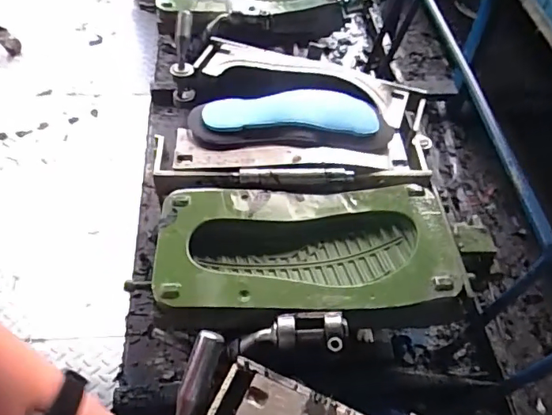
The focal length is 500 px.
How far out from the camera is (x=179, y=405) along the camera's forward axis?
45.5cm

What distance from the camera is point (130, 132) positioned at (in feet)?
6.084

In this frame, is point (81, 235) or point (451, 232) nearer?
point (451, 232)

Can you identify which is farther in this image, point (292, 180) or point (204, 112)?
point (204, 112)

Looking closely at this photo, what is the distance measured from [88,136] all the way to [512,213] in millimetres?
1521

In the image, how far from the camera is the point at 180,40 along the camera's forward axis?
0.818m

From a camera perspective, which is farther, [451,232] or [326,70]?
[326,70]

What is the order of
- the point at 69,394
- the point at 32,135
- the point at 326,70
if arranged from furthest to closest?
1. the point at 32,135
2. the point at 326,70
3. the point at 69,394

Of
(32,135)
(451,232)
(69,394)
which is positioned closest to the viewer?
(69,394)

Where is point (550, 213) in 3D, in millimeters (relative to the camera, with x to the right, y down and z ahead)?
(1028, 22, 1873)

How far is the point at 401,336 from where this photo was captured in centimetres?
69.6

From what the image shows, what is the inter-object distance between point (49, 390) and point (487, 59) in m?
1.878

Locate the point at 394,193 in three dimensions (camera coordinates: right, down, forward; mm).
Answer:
(151, -18, 642)

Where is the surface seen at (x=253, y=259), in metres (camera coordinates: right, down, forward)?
(-0.027, 0.063, 0.608)

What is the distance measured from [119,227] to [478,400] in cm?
123.1

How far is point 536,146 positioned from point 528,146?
3.1 centimetres

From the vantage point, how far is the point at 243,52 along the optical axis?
82.3 centimetres

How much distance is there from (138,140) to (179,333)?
1.381 m

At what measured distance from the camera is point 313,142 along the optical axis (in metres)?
0.684

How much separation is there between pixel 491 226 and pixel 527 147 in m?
0.490

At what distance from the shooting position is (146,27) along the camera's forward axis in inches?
91.98

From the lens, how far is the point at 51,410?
340 mm

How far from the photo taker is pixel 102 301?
4.723 feet
